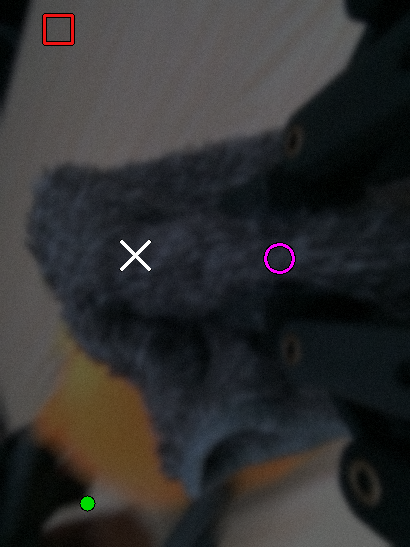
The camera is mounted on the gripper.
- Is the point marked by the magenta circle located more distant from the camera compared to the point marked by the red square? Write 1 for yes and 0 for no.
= 0
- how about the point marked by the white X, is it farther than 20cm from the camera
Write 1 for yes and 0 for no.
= 0
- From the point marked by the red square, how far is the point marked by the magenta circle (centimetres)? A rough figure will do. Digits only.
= 43
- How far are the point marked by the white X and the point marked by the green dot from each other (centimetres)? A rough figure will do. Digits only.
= 37
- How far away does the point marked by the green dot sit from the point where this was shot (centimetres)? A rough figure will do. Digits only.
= 35
